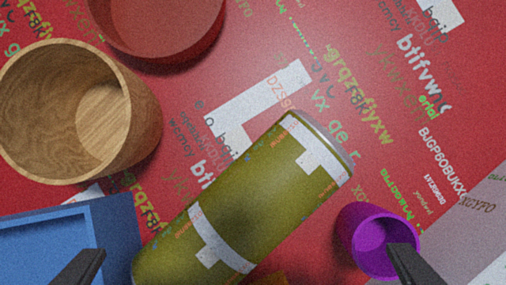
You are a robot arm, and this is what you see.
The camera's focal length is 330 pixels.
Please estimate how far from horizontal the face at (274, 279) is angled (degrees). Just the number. 90
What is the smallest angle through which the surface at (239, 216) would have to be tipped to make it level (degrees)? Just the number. 7
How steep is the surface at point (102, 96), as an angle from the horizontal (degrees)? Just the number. 0
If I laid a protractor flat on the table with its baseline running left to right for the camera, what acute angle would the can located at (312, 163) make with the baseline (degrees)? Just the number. 43
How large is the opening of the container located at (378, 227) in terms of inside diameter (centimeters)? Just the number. 3.2
